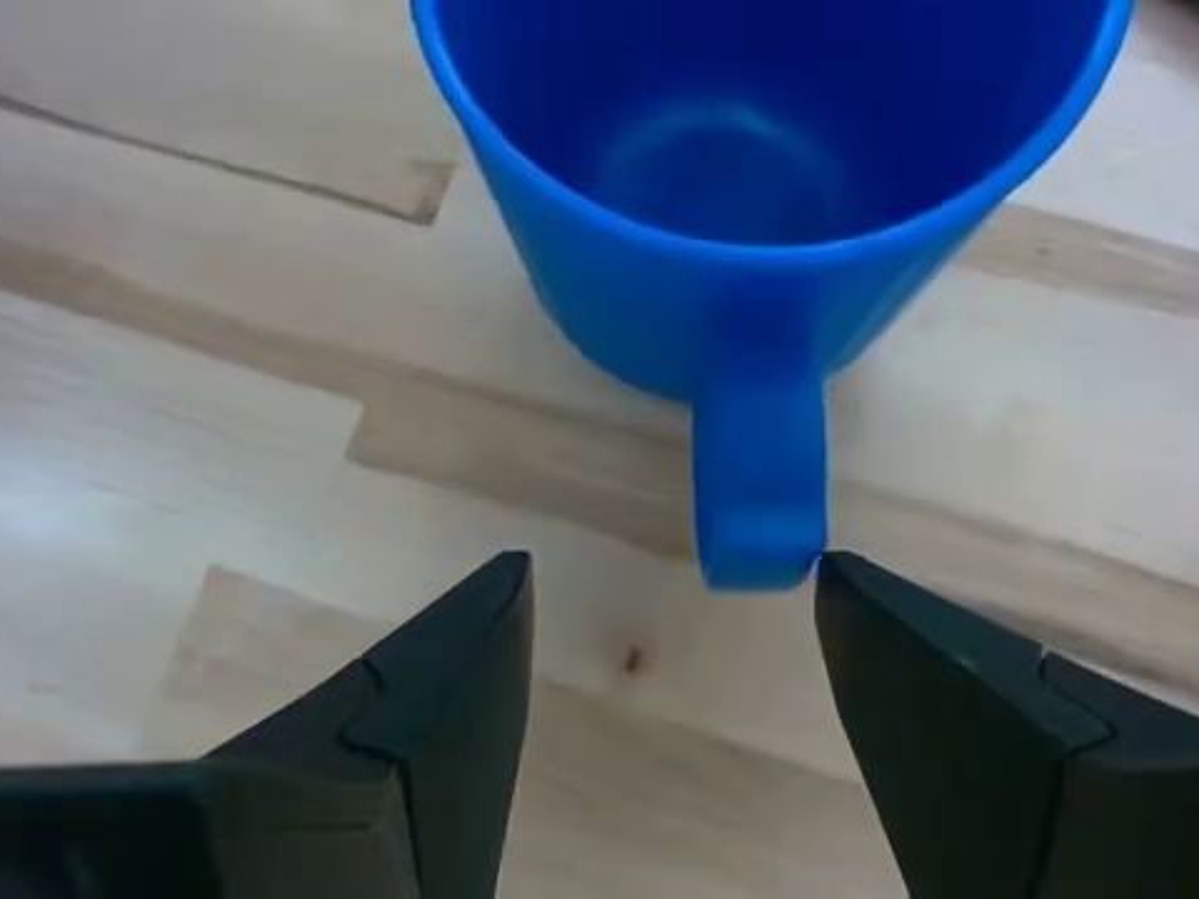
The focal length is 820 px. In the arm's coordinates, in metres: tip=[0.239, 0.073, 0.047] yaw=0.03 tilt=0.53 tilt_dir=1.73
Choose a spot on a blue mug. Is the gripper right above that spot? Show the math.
Blue mug: pixel (753, 153)
Spot straight below the gripper: (692, 585)
Gap right in the image ≈ 0.015 m
Gap up in the image ≈ 0.097 m
Image right, in the arm's axes = (cos(yaw), sin(yaw)) = (cos(0.03), sin(0.03)) = (1.000, 0.030)
Image up, in the arm's axes = (-sin(yaw), cos(yaw)) = (-0.030, 1.000)
Move = gap right × image right + gap up × image up = 0.015 × (1.000, 0.030) + 0.097 × (-0.030, 1.000) = (0.012, 0.097) m
New position = tip + move = (0.239, 0.073) + (0.012, 0.097) = (0.251, 0.170) m
Length of the move = √(0.012² + 0.097²) = 0.098 m
Lined up (within 0.02 m)? 0.098 ≥ 0.02, so no
